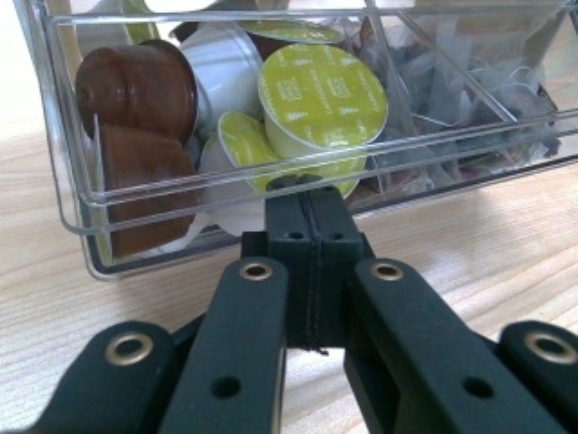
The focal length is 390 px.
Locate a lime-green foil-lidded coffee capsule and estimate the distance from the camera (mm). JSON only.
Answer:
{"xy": [324, 100], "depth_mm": 153}

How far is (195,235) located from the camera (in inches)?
5.51

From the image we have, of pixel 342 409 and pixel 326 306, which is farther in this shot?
pixel 342 409

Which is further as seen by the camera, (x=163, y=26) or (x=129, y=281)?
(x=129, y=281)

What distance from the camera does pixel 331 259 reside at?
0.089m

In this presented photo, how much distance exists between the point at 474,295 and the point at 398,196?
108mm

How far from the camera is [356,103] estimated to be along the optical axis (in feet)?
0.515

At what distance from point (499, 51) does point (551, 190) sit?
14.2 cm

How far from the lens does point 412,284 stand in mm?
75

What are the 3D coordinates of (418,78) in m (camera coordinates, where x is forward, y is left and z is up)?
(0.205, -0.066, 0.071)

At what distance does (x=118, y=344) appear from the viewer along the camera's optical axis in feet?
0.198

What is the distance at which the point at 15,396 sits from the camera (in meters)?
0.151

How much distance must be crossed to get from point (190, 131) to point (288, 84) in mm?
45

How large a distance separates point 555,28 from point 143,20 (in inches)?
8.54

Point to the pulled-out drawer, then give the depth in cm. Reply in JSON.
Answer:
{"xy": [524, 152], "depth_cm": 19.8}

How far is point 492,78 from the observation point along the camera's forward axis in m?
0.217

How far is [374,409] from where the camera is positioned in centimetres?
6.9

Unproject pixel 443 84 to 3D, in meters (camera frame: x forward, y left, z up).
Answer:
(0.209, -0.081, 0.070)

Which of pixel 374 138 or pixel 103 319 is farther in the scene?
pixel 103 319
